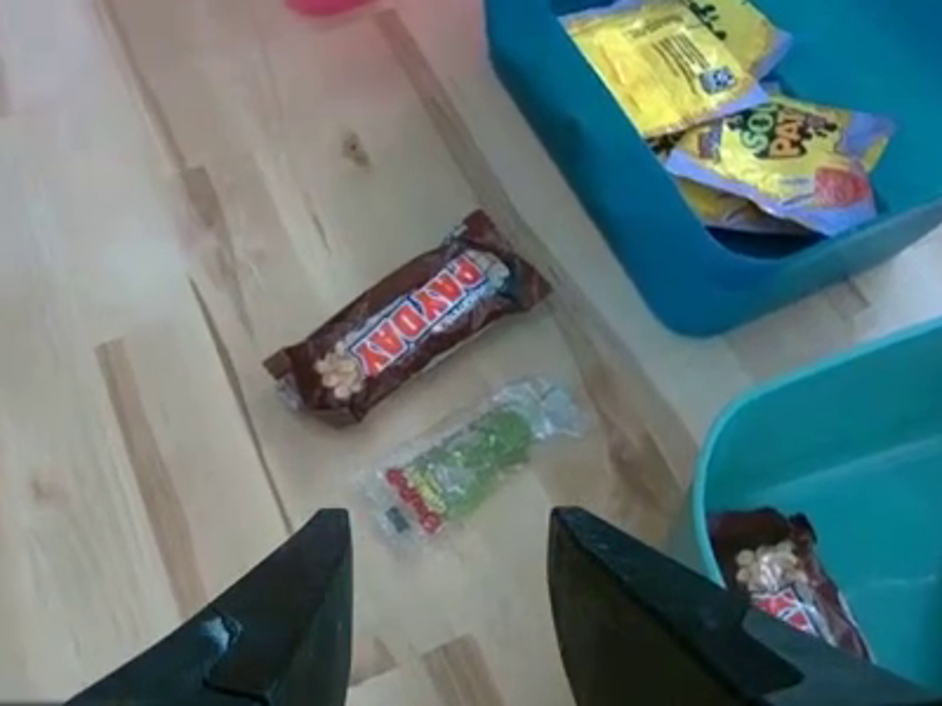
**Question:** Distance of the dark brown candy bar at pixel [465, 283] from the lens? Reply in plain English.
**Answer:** The z-distance from the camera to the dark brown candy bar at pixel [465, 283] is 272 mm.

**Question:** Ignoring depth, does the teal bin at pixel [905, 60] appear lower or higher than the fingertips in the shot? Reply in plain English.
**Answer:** In the shot, the teal bin at pixel [905, 60] appears higher than the fingertips.

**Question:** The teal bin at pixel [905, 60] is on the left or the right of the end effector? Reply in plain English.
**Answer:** The teal bin at pixel [905, 60] lies to the gripper's right.

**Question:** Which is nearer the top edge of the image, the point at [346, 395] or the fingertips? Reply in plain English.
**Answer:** The point at [346, 395] is closer to the top edge than the fingertips.

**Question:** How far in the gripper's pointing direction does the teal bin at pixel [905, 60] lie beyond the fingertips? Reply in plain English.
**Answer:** Depth-wise, along the approach, the teal bin at pixel [905, 60] lies in front of the fingers by 209 mm.

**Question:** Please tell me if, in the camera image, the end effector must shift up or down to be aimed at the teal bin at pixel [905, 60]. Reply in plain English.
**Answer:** Judging by the wrist camera, the tool tip reaches alignment with the teal bin at pixel [905, 60] by moving up.

